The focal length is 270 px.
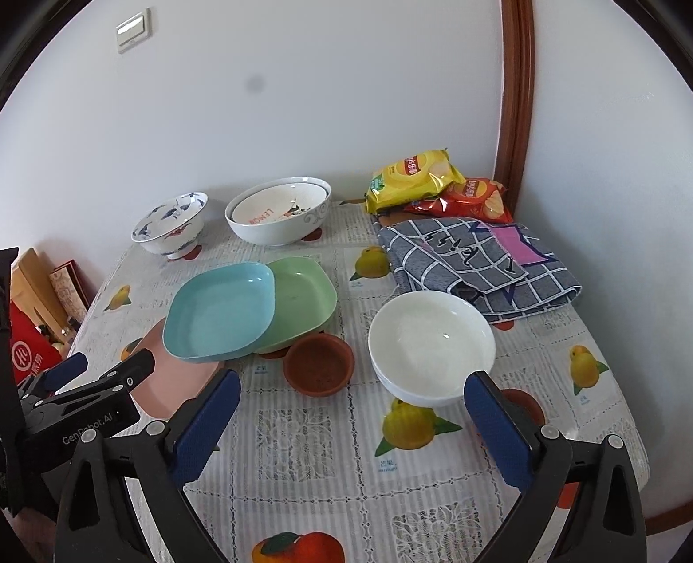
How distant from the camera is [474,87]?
447 millimetres

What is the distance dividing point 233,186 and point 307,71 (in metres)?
0.293

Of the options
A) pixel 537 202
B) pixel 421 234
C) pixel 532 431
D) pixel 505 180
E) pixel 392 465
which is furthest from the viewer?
pixel 505 180

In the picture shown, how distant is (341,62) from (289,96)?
125 mm

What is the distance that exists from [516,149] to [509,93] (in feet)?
0.461

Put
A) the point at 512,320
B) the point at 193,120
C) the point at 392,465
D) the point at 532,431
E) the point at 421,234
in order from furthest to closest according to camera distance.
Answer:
1. the point at 193,120
2. the point at 421,234
3. the point at 512,320
4. the point at 392,465
5. the point at 532,431

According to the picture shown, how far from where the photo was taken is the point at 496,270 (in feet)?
1.122

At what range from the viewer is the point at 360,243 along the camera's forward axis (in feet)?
1.487

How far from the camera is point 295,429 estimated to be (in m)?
0.236

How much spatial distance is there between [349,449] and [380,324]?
0.125 meters

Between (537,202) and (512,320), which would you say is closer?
(512,320)

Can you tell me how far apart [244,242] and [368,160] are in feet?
1.024

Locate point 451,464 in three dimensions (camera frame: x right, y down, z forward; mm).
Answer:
(96, 167, 196)

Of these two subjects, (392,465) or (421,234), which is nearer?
(392,465)

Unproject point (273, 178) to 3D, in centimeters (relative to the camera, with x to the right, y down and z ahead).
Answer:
(-16.0, -22.6, 55.2)

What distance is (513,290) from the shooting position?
322mm

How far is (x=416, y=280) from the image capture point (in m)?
0.320

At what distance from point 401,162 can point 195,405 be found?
20.06 inches

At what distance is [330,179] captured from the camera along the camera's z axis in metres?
0.571

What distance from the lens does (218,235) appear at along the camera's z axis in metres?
0.523

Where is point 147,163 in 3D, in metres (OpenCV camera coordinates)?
(-0.459, -0.278, 0.464)

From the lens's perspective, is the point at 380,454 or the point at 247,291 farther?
the point at 247,291

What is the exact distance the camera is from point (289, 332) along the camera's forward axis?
32.2 cm
